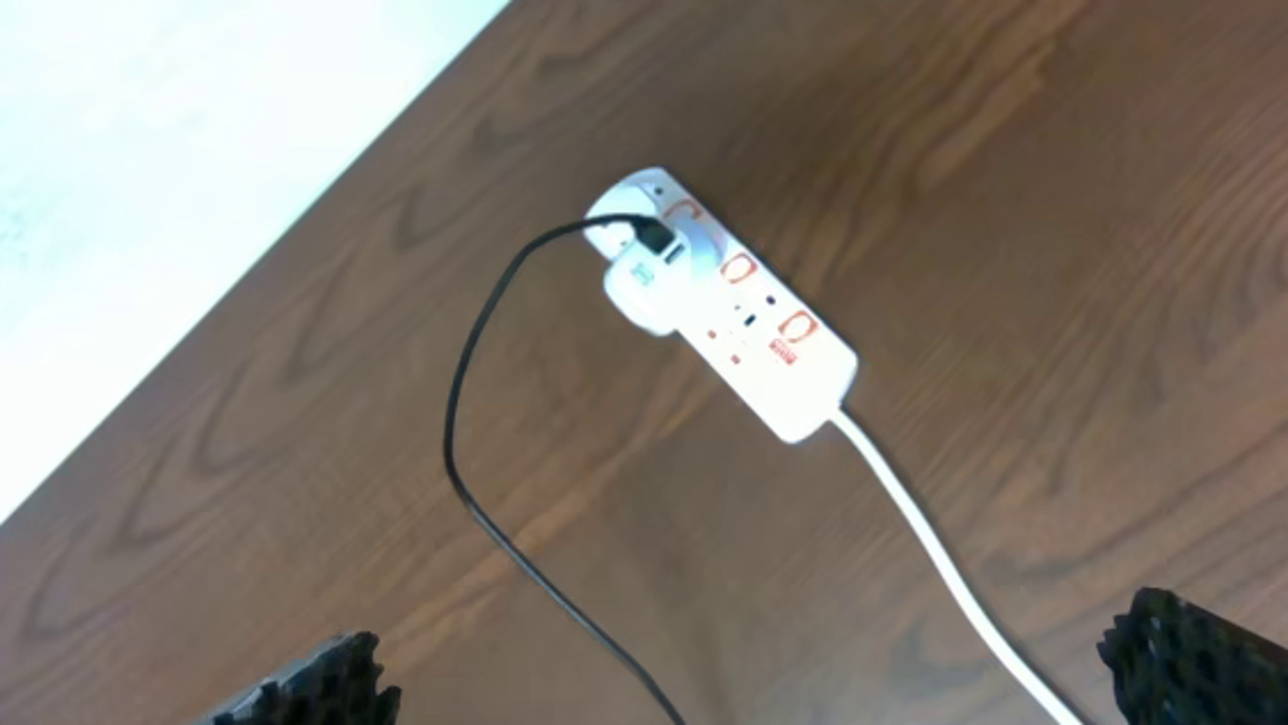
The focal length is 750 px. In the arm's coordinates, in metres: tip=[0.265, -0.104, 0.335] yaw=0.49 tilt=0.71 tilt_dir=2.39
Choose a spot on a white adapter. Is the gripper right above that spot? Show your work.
White adapter: pixel (698, 289)
Spot straight below the gripper: (886, 608)
Error right in the picture: about -0.100 m
Error up in the picture: about 0.184 m
Picture right, in the arm's axes = (cos(yaw), sin(yaw)) = (cos(0.49), sin(0.49)) = (0.882, 0.471)
Picture up, in the arm's axes = (-sin(yaw), cos(yaw)) = (-0.471, 0.882)
Move = error right * picture right + error up * picture up = -0.100 * (0.882, 0.471) + 0.184 * (-0.471, 0.882) = (-0.175, 0.115) m
Target = tip + move = (0.265, -0.104) + (-0.175, 0.115) = (0.090, 0.011) m
Distance to move = sqrt((-0.175)^2 + 0.115^2) = 0.209 m
Lined up (within 0.02 m)? 0.209 >= 0.02, so no
